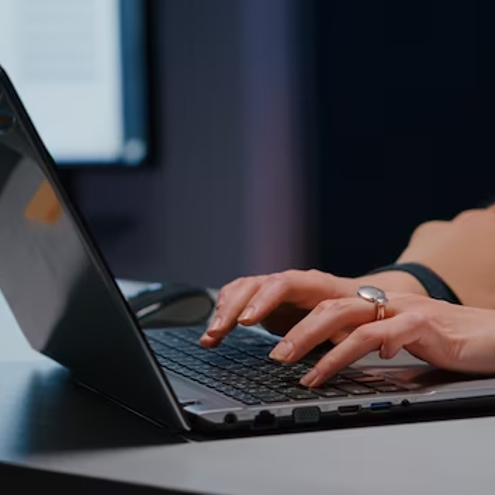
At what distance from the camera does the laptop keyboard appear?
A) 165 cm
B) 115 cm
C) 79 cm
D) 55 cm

B)

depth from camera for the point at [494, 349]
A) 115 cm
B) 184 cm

A)

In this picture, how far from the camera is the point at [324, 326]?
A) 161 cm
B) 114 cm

B)

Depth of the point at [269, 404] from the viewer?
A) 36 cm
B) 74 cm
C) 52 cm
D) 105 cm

D)

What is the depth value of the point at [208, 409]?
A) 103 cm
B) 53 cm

A)

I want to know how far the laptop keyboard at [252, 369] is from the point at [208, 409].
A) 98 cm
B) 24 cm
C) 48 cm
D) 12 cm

D)

